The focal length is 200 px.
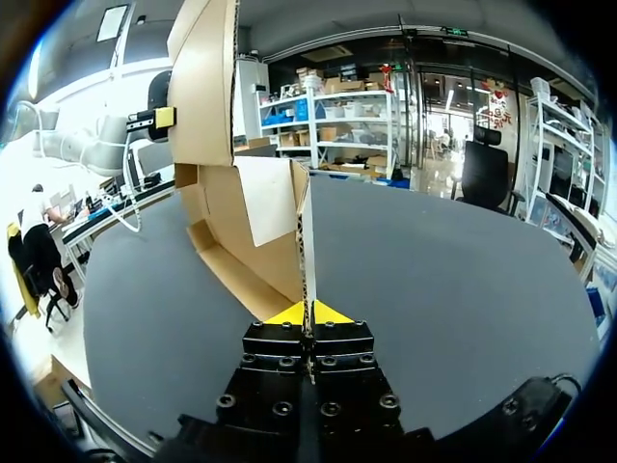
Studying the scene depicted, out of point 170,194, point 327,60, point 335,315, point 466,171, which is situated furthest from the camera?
point 327,60

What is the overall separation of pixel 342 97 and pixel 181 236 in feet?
9.090

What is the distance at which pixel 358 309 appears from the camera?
0.582 ft

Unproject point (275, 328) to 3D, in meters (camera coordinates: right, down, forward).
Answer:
(-0.016, 0.043, 0.082)

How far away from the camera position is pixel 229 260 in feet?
0.845

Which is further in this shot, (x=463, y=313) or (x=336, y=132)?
(x=336, y=132)

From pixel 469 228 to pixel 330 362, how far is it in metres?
0.366

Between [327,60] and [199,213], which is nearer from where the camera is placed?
[199,213]

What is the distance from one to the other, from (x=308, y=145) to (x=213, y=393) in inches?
126.48

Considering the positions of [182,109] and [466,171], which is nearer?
[182,109]

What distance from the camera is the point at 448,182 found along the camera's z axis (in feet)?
9.212

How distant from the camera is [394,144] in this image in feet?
7.473

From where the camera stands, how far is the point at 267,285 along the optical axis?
215 mm

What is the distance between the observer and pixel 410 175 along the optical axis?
230.5 centimetres

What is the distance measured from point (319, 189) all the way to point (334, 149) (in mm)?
2751

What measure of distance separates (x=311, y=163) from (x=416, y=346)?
3.081 meters

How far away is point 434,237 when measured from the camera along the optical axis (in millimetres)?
275

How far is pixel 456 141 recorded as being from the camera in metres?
2.847

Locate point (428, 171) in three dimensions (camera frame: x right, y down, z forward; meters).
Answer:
(2.301, -1.183, 3.371)

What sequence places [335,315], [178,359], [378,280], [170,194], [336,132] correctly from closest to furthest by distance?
[335,315] → [178,359] → [378,280] → [170,194] → [336,132]

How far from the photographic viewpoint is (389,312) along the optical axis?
16.8 cm

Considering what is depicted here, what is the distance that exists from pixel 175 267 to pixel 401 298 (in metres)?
0.296

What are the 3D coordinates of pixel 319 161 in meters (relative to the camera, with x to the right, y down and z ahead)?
(0.134, -1.076, 2.990)
